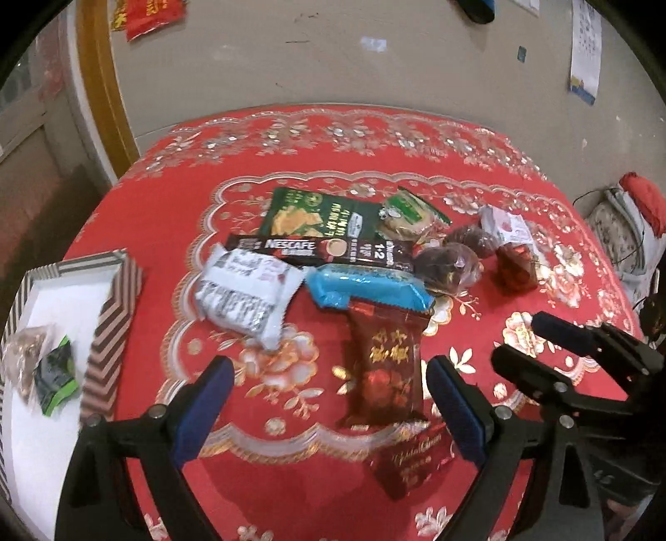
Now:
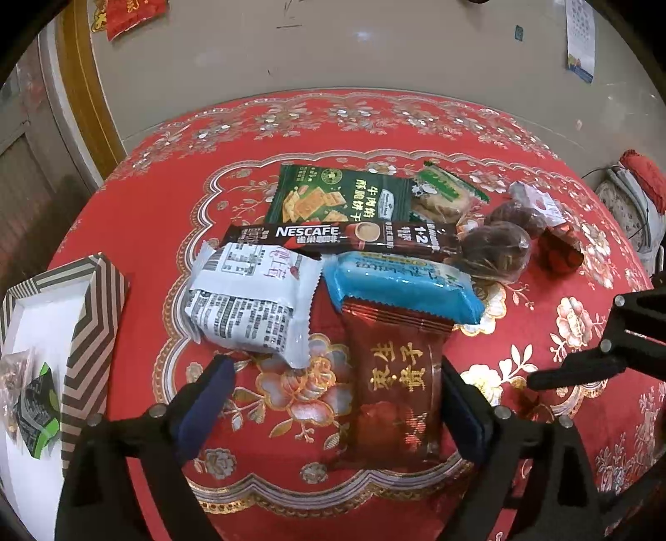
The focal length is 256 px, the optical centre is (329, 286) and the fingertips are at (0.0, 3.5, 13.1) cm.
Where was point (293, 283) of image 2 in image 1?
[279, 287]
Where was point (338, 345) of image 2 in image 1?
[304, 333]
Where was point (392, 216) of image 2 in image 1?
[359, 235]
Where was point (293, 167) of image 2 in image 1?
[284, 188]
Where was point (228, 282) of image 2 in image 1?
[231, 279]
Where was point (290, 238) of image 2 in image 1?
[277, 250]
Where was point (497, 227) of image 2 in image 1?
[445, 248]
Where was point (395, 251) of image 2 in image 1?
[355, 264]
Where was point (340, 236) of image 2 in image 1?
[315, 251]
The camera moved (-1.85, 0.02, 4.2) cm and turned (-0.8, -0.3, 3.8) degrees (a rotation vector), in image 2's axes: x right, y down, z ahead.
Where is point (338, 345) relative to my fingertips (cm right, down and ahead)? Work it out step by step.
Match in image 1: (304, 333)
Lens distortion: small
Without the rotation = (304, 333) rotated by (0.8, 0.3, -3.8) degrees = (308, 331)
Parallax in x = 308 − 338 = -30 px
Pixels from centre = 308 − 329 = -21 px
Depth = (focal length × move right − pixels from centre × move ahead) / parallax = (256 × (-1.85) − (-21) × 4.2) / (-30) = (-473.6 − (-88.2)) / (-30) = -385.4 / (-30) = 12.8 cm
Right of the camera = (x − centre x) × depth / focal length = (338 − 329) × 12.8 / 256 = 0.5 cm
Down from the camera = (y − centre y) × depth / focal length = (345 − 286) × 12.8 / 256 = 3.0 cm
From the fingertips = (right, down, depth) − fingertips = (0.5, 3.0, 12.8) − (0.0, 3.5, 13.1) = (0.5, -0.5, -0.3) cm
If I closed now, would that point be between the fingertips? yes
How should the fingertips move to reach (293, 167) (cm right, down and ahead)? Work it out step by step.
Match in image 1: (284, 188)
Lens distortion: too large to triangulate
Depth ≈ 17.3 cm
Right of the camera ≈ -2.6 cm
Down from the camera ≈ -8.8 cm
From the fingertips = (right, down, depth) − fingertips = (-2.6, -8.8, 17.3) − (0.0, 3.5, 13.1) = (-2.6, -12.3, 4.2) cm
If I closed now, would that point be between the fingertips? no
